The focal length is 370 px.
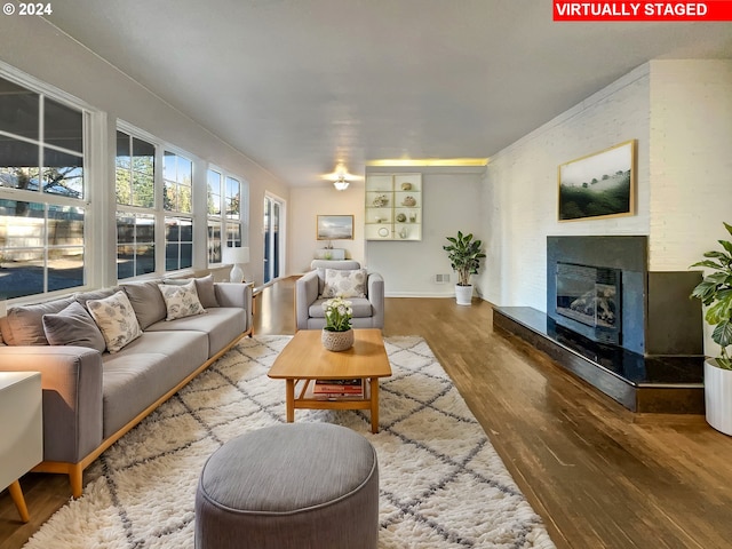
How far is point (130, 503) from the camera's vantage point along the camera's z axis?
1.61 meters

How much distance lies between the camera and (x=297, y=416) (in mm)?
2459

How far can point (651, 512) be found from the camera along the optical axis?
1.59 meters

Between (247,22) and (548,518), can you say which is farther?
(247,22)

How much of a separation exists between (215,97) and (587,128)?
13.3ft

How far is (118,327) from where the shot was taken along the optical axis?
8.45 ft

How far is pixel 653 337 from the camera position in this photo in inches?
122

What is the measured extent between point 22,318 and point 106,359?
498 mm

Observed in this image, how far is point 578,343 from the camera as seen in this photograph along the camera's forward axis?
3.42m

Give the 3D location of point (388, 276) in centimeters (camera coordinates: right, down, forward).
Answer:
(47, 4, 768)

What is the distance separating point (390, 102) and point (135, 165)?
2809 millimetres

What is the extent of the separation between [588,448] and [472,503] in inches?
36.3

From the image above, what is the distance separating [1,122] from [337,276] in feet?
10.6

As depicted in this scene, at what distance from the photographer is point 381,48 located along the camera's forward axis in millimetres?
2896

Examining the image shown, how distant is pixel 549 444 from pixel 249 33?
3.42m

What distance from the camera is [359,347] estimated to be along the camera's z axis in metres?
2.72

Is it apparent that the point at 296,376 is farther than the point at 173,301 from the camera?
No

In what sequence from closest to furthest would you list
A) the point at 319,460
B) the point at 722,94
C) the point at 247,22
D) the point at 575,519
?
the point at 319,460 < the point at 575,519 < the point at 247,22 < the point at 722,94

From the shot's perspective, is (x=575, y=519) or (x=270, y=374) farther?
(x=270, y=374)

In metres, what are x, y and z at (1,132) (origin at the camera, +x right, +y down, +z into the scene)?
(-2.47, -0.96, 2.48)

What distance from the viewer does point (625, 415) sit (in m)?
2.49

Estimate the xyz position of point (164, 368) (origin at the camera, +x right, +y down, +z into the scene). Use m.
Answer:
(-1.32, 0.62, 2.40)

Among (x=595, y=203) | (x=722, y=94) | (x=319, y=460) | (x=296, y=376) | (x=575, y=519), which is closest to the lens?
(x=319, y=460)
